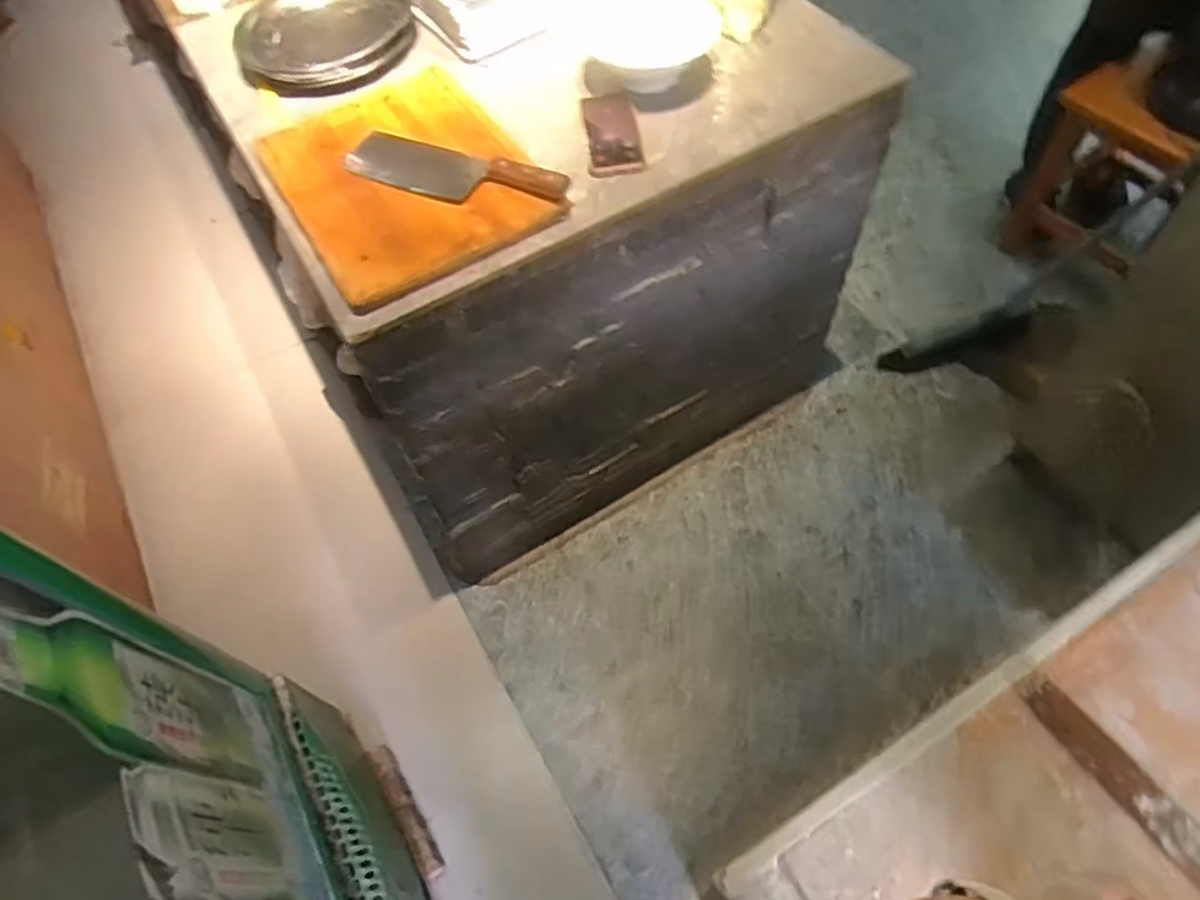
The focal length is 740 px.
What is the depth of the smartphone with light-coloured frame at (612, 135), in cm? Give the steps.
Edge pixels: (606, 95), (618, 174)
Actual span ~ 11.4 cm
Span in the image = sqrt((618 - 606)**2 + (174 - 95)**2) = 80 px
Depth = focal length * actual span / span in the image = 740 * 11.4 / 80 = 105.5 cm
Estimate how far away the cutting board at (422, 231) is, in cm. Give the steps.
Edge pixels: (303, 234), (510, 136)
Actual span ~ 31.5 cm
Span in the image = sqrt((510 - 303)**2 + (234 - 136)**2) = 229 px
Depth = focal length * actual span / span in the image = 740 * 31.5 / 229 = 101.8 cm
